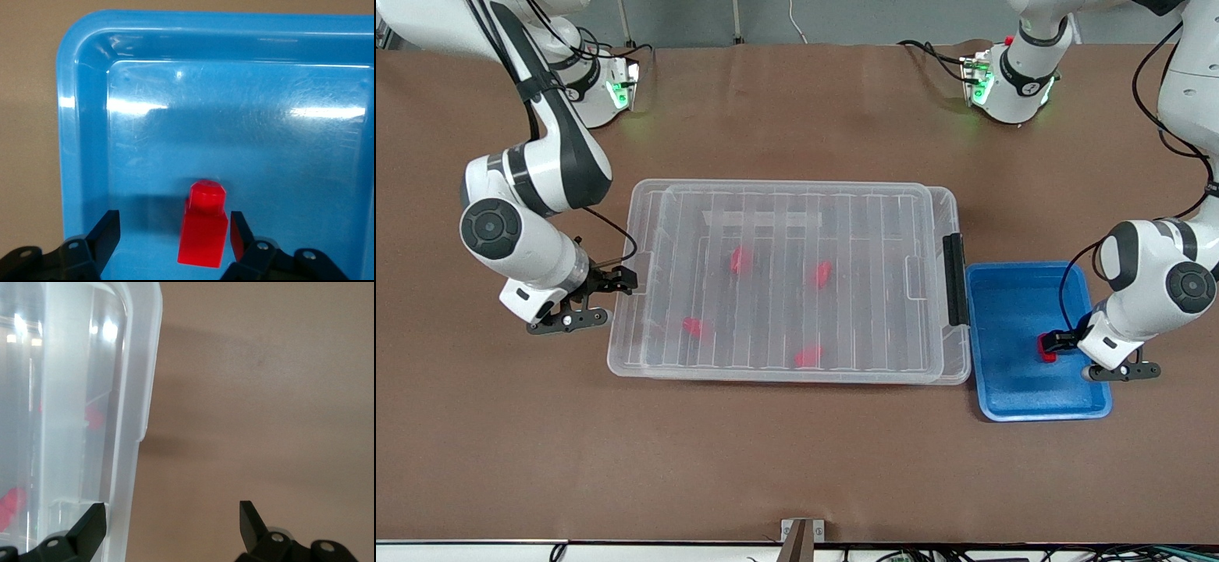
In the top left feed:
Say which of the blue tray located at (88, 146) and the red block located at (202, 234) is closer to the gripper's fingertips.
=> The red block.
